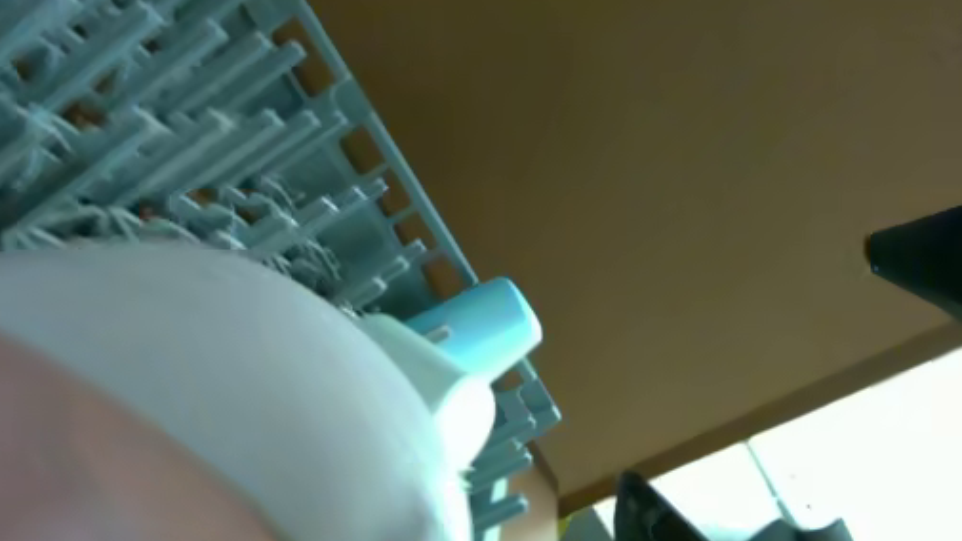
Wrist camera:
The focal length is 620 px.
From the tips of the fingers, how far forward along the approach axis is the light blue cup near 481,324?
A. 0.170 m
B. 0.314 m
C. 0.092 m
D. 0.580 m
B
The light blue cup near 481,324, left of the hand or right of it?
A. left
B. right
A
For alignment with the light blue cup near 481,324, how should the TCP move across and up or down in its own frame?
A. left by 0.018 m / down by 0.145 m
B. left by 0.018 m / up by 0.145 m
A
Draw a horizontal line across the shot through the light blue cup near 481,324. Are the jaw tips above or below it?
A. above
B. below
B
